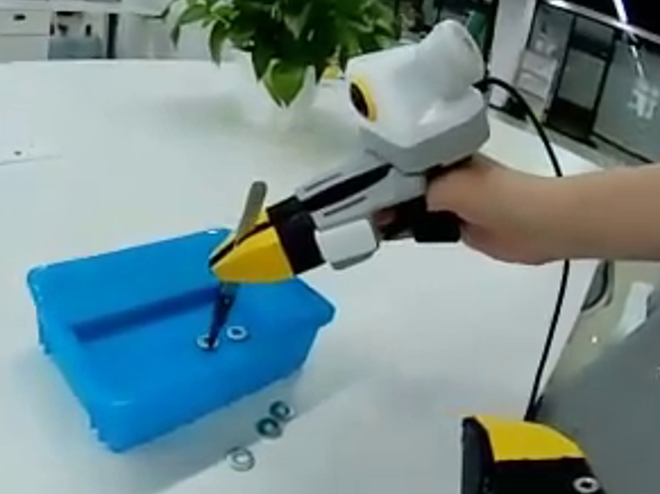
[request] Let me know the depth of the spot at (434, 191). Answer in inches.
[reply] It's 10.5 inches away.
[request] Check which of the spot at (157, 73) and the spot at (336, 449) is farther from the camera.
[reply] the spot at (157, 73)
[request] Does the spot at (543, 291) or the spot at (187, 150) sit farther from the camera?
[reply] Probably the spot at (187, 150).
[request] What's the depth of the spot at (284, 454) in this frame, in inches?
[reply] Roughly 10.5 inches from the viewpoint.
